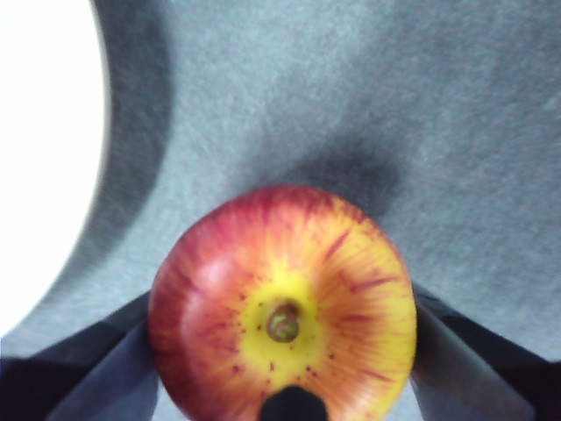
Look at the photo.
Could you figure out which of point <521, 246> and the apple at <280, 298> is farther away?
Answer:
Farther: point <521, 246>
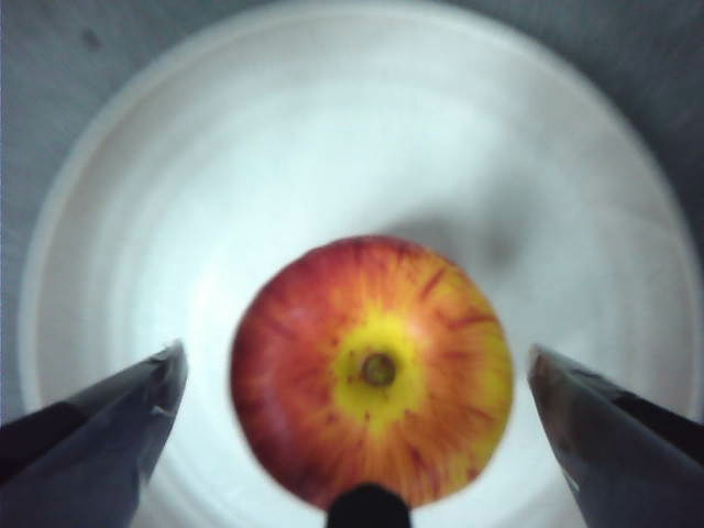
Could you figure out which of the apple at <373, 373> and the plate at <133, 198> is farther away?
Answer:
Farther: the plate
